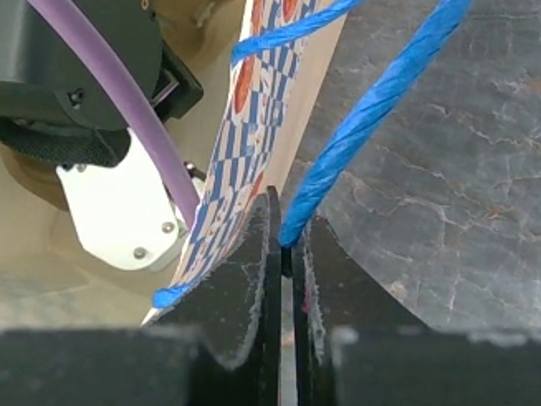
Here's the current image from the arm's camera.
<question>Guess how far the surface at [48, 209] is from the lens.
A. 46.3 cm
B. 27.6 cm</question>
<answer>A</answer>
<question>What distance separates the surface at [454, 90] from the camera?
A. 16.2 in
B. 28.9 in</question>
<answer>A</answer>
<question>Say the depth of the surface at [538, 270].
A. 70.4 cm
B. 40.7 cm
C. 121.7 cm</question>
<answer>B</answer>
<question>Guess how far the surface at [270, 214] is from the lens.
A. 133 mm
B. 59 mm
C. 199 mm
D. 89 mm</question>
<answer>A</answer>
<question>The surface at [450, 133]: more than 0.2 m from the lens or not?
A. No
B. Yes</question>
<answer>B</answer>
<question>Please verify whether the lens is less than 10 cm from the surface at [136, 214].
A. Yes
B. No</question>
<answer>B</answer>
